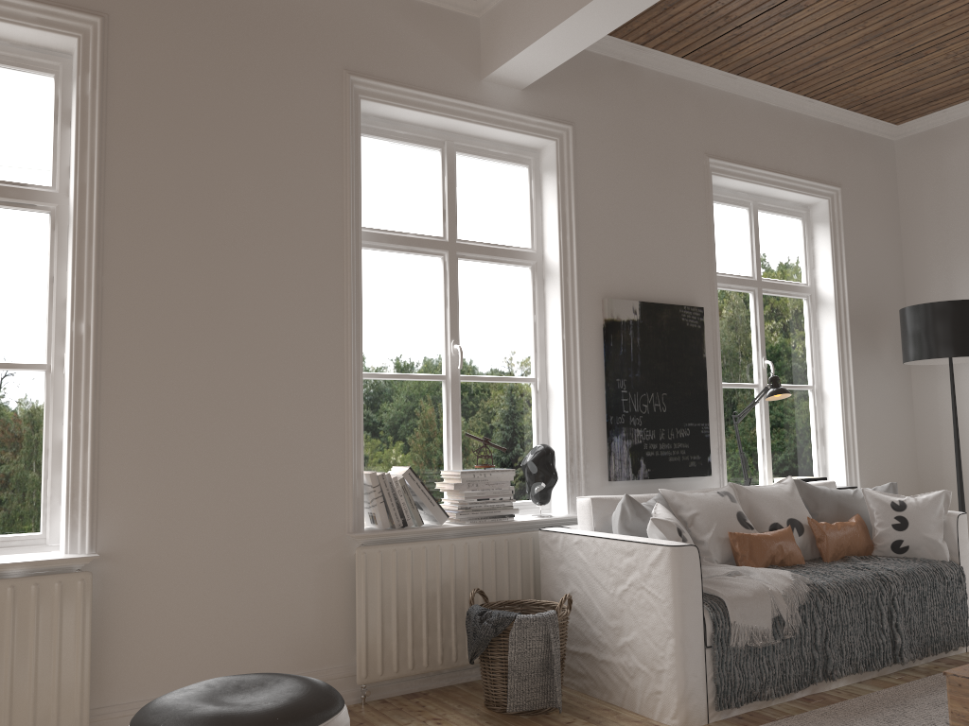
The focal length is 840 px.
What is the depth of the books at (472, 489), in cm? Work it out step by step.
Edges: (438, 489), (513, 489)
Physical span: about 34.0 cm
Apparent span = 513 - 438 = 75 px
Depth = focal length * physical span / apparent span = 840 * 34.0 / 75 = 380.8 cm
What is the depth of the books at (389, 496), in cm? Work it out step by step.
Edges: (382, 472), (399, 529)
Physical span: about 25.0 cm
Apparent span = sqrt((399 - 382)^2 + (529 - 472)^2) = 59 px
Depth = focal length * physical span / apparent span = 840 * 25.0 / 59 = 355.9 cm
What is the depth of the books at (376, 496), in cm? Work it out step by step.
Edges: (375, 472), (378, 529)
Physical span: about 24.0 cm
Apparent span = sqrt((378 - 375)^2 + (529 - 472)^2) = 57 px
Depth = focal length * physical span / apparent span = 840 * 24.0 / 57 = 353.7 cm
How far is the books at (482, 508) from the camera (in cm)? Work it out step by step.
Edges: (444, 508), (513, 507)
Physical span: about 31.2 cm
Apparent span = sqrt((513 - 444)^2 + (508 - 507)^2) = 69 px
Depth = focal length * physical span / apparent span = 840 * 31.2 / 69 = 379.8 cm
